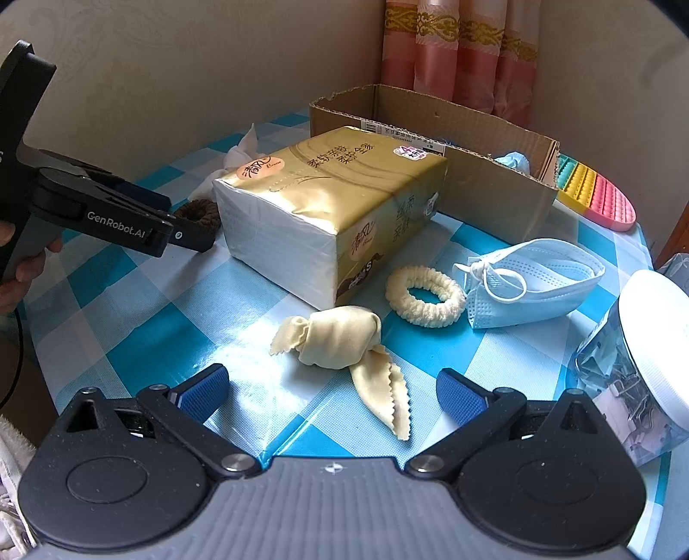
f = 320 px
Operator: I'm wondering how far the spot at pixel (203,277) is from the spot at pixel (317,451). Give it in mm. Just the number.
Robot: 135
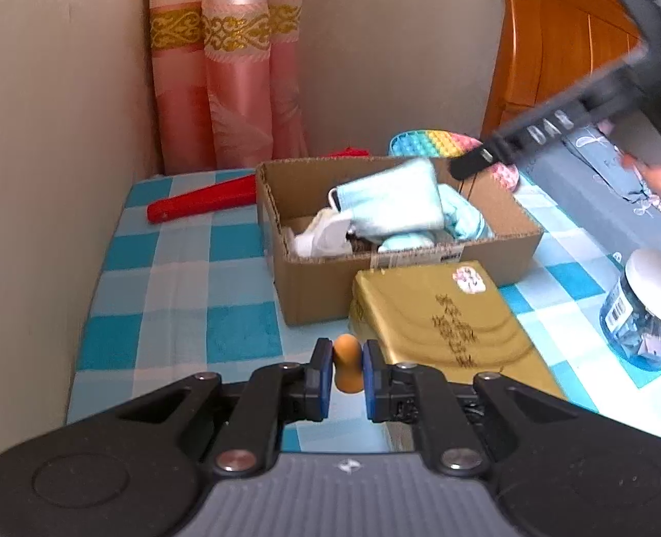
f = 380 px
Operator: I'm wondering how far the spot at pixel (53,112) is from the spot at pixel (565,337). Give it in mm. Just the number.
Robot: 461
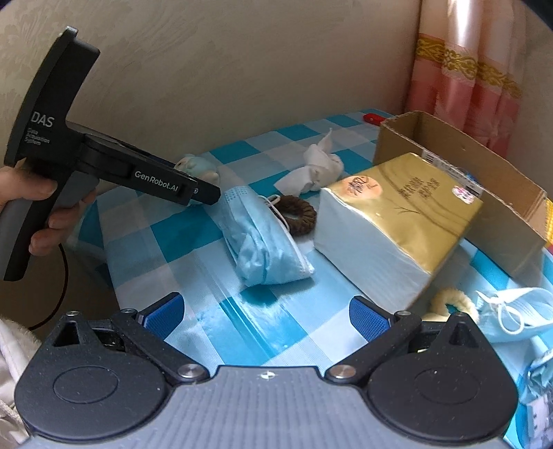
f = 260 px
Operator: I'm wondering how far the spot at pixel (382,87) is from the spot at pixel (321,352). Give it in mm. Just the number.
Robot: 566
